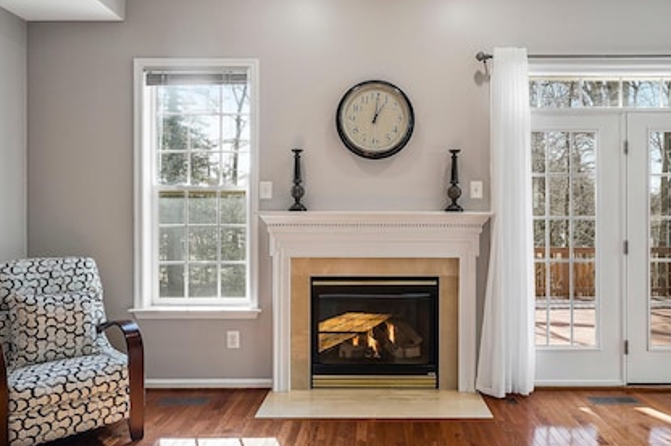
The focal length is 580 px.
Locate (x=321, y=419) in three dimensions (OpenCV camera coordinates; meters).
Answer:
(-0.08, 1.17, 3.47)

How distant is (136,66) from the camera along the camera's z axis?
4114mm

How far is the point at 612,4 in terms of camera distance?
12.7 feet

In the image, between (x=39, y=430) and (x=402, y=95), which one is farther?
(x=402, y=95)

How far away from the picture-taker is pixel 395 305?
4.05 metres

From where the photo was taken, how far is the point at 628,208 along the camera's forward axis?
12.9ft

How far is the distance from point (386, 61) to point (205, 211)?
64.9 inches

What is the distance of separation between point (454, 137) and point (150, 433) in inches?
103

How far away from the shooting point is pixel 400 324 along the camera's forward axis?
405 cm

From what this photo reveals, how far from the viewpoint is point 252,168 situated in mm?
4067

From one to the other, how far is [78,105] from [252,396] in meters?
2.33

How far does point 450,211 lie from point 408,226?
30 cm

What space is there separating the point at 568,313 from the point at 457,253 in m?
0.91

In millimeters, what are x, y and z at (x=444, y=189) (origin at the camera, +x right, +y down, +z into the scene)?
(757, -234, 3974)

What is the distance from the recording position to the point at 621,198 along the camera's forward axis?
393 cm

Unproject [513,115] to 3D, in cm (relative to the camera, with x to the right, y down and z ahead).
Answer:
(118, -71, 377)

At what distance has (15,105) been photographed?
13.4ft

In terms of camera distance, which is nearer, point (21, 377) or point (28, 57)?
point (21, 377)

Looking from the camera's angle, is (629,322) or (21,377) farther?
(629,322)

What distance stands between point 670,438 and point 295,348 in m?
2.33

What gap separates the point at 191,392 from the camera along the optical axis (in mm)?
4054
